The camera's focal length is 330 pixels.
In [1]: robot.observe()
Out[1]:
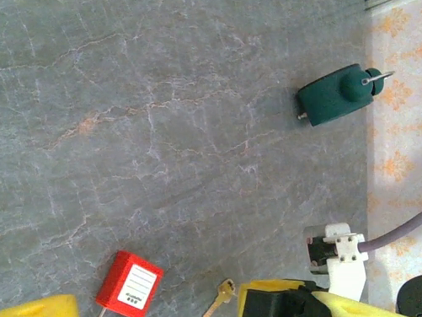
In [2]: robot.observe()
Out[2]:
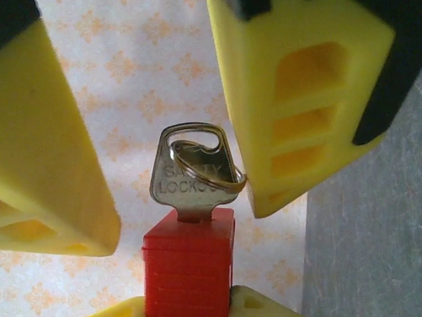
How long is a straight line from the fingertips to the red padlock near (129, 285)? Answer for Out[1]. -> Approximately 17.9 cm.
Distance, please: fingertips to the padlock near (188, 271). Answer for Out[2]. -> Around 2.5 cm to the padlock near (188, 271).
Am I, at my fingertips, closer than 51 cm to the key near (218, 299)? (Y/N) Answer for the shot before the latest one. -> Y
